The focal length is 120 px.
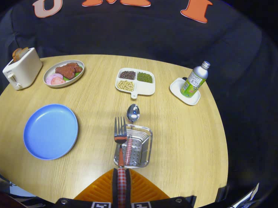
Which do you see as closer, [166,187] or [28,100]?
[166,187]

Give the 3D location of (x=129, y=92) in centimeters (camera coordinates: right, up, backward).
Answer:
(-3.2, 4.7, -43.0)

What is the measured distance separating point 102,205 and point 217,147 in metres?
0.453

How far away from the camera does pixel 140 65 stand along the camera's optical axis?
57.2cm

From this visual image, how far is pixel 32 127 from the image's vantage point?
28.1cm

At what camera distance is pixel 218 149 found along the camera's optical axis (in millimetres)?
352

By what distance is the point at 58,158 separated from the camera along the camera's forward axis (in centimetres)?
25.3

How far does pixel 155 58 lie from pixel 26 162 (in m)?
0.850

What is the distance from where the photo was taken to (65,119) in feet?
1.073

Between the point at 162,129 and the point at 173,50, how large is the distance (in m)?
0.551

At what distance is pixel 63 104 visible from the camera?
1.215 feet

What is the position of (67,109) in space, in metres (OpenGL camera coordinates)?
(-0.222, -0.016, -0.336)

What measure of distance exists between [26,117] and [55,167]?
0.251 metres

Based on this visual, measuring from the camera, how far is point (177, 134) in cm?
36.5

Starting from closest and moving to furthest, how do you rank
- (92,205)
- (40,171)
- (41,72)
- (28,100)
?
(92,205) → (40,171) → (28,100) → (41,72)

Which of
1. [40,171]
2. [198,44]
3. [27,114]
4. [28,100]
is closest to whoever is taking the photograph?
[40,171]

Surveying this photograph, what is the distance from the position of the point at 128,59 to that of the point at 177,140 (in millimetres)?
502

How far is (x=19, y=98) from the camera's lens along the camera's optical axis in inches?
13.80

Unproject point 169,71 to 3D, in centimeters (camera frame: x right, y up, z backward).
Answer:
(15.4, 18.5, -57.8)

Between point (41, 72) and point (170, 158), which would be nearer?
point (170, 158)

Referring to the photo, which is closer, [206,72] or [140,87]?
[206,72]

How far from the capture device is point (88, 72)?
0.495 m

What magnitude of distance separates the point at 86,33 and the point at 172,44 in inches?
19.62
